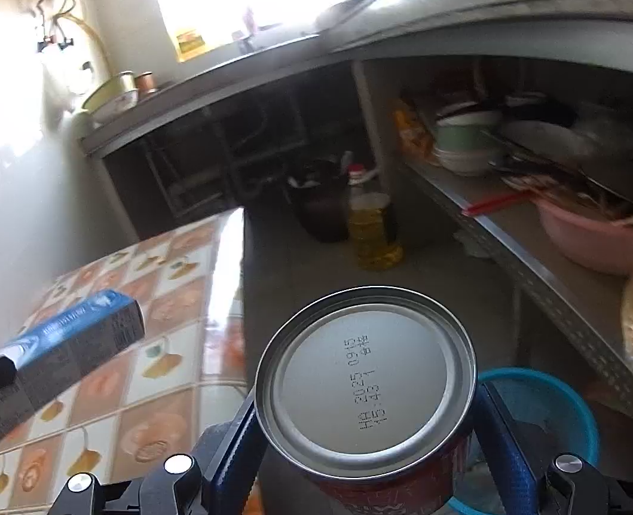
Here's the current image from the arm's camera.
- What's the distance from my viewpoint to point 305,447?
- 8.9cm
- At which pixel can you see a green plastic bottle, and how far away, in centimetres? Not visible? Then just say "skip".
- skip
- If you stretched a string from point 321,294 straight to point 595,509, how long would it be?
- 111.7cm
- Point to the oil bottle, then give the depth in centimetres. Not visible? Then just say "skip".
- 370,229, 112.1cm
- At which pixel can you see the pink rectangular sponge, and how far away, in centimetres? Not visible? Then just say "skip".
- skip
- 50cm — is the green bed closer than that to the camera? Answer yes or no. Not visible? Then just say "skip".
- skip
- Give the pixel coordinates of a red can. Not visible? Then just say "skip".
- 367,391
